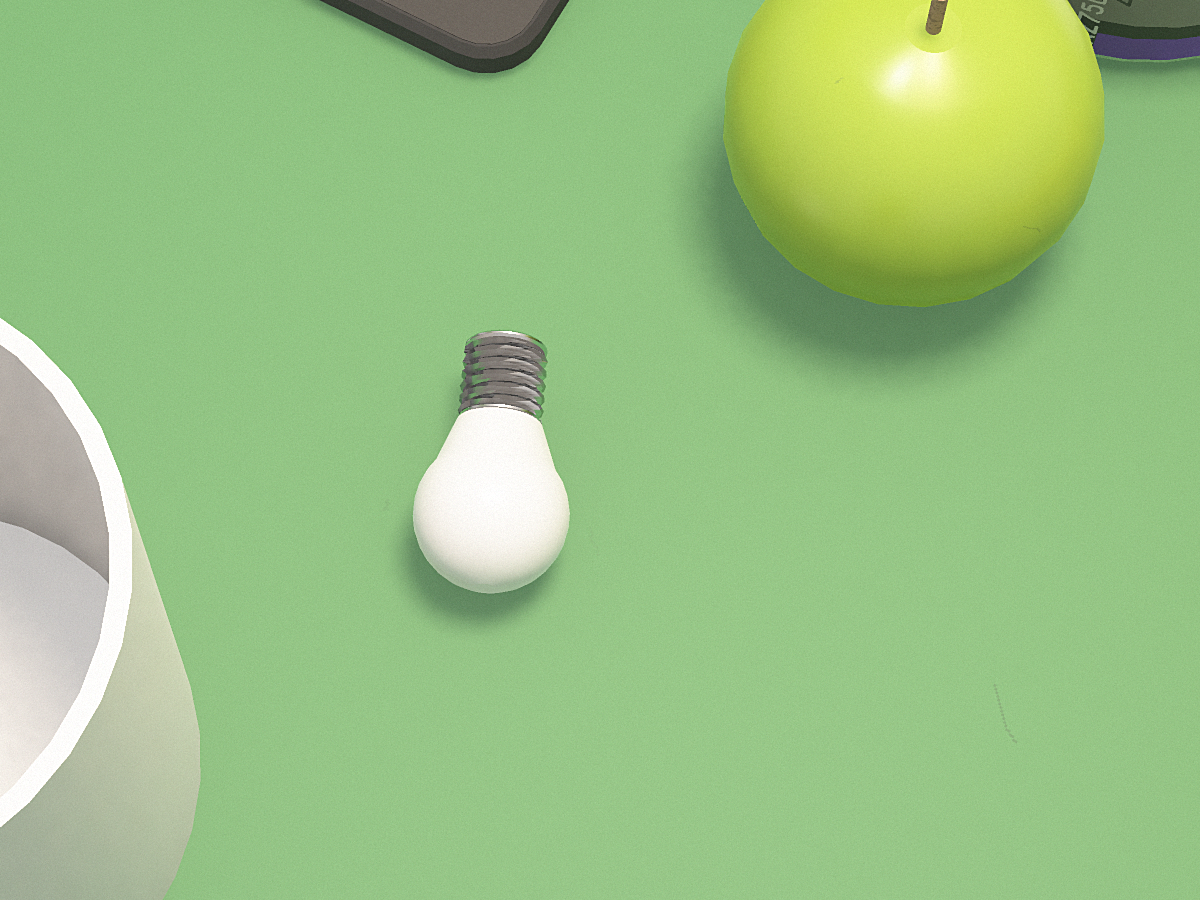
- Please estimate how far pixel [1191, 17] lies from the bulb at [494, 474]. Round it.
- Roughly 0.15 metres.
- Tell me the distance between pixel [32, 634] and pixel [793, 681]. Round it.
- Roughly 0.12 metres.
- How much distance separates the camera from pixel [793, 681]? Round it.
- Roughly 0.50 metres.
